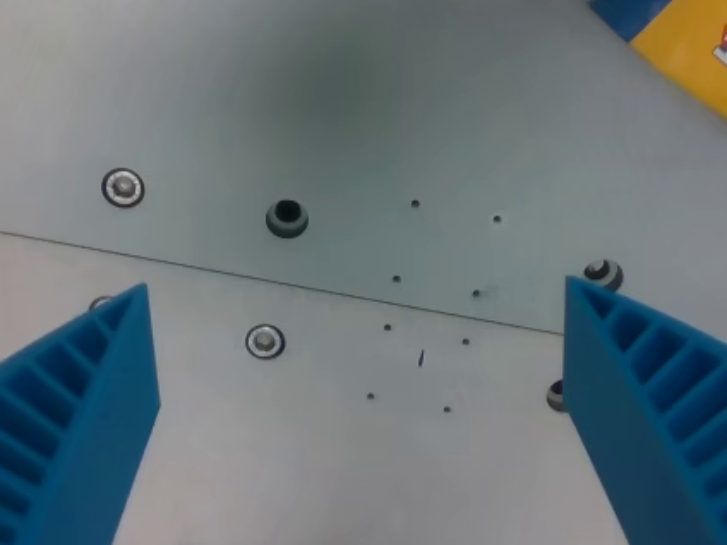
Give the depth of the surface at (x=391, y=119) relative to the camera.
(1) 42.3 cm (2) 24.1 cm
1
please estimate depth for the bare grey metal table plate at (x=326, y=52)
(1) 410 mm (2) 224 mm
1
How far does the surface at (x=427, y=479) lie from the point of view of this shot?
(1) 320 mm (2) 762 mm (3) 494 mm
3
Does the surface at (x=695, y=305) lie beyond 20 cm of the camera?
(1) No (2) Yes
2
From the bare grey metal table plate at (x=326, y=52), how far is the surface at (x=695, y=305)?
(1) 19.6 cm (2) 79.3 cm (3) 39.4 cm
1
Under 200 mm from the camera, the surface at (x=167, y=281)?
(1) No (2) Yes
1
